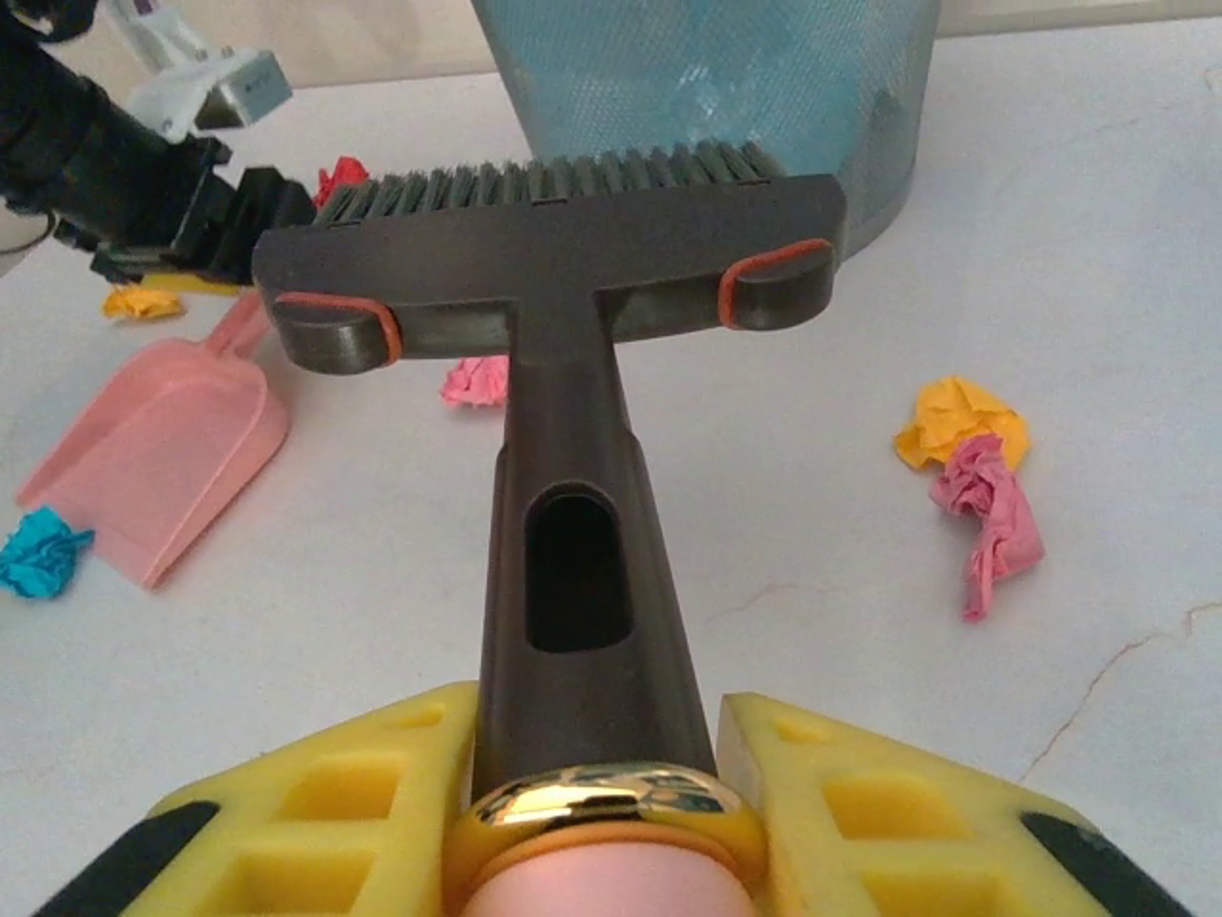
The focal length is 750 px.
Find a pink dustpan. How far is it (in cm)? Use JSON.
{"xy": [184, 425], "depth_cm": 44.5}
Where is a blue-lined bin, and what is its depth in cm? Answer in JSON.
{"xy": [816, 81], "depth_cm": 31.5}
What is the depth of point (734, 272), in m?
0.15
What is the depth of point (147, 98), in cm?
36.4
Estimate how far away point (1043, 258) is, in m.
0.37
